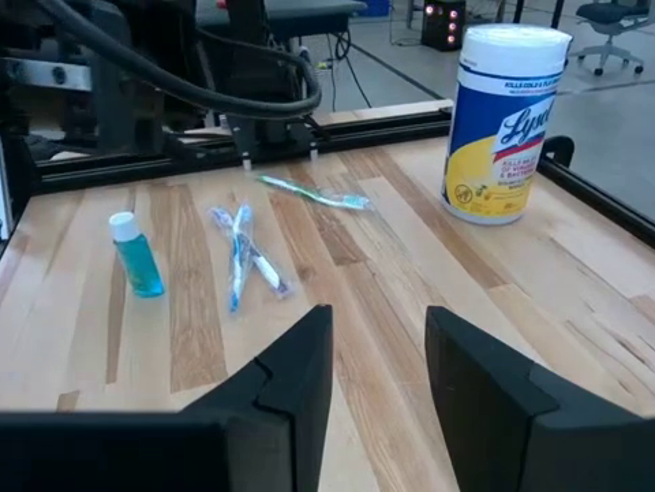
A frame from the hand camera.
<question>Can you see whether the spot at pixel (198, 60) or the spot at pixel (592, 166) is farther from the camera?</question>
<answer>the spot at pixel (592, 166)</answer>
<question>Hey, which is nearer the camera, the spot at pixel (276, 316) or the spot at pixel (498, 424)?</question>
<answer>the spot at pixel (498, 424)</answer>
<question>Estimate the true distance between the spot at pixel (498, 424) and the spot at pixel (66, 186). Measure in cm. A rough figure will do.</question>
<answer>approx. 72 centimetres</answer>
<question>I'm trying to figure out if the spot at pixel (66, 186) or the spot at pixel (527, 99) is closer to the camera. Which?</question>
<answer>the spot at pixel (527, 99)</answer>
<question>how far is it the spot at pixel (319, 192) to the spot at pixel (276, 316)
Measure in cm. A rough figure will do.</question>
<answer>approx. 25 centimetres</answer>
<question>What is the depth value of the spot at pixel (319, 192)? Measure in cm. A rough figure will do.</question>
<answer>approx. 63 centimetres</answer>
